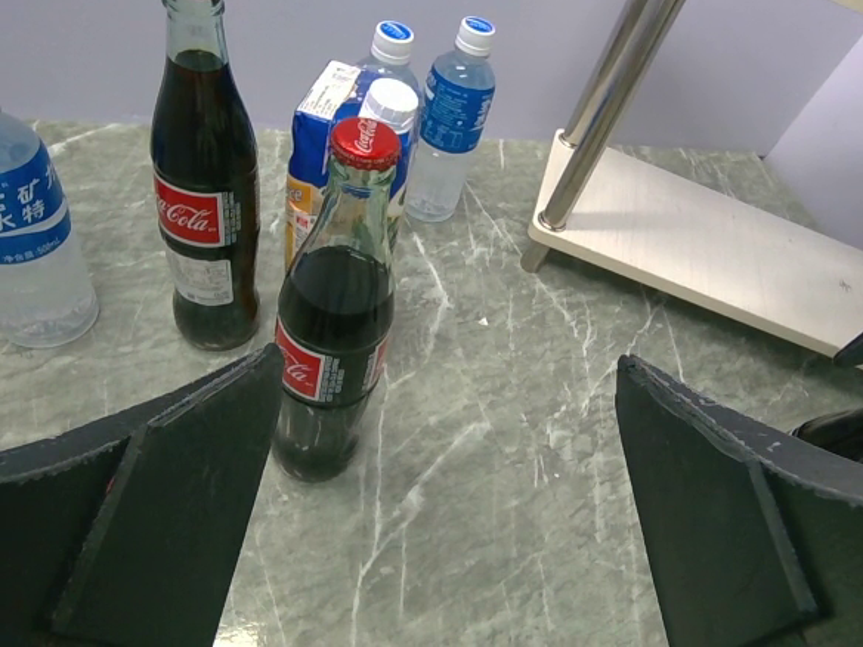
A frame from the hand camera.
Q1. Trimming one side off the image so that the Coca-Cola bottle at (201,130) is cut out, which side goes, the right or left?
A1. left

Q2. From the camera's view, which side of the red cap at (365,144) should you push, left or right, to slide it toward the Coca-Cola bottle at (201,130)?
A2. right

